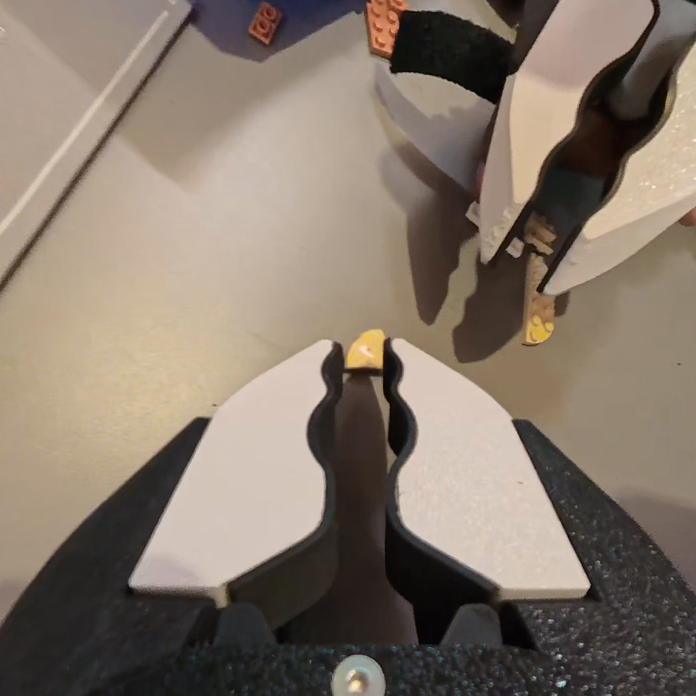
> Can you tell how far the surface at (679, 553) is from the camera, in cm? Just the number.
20.1
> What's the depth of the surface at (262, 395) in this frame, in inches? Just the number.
4.0
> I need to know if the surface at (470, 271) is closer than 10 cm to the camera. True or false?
false
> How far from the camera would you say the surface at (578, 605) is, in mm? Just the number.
57
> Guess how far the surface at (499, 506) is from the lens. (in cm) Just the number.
7.2
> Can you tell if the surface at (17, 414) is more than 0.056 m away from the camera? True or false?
true
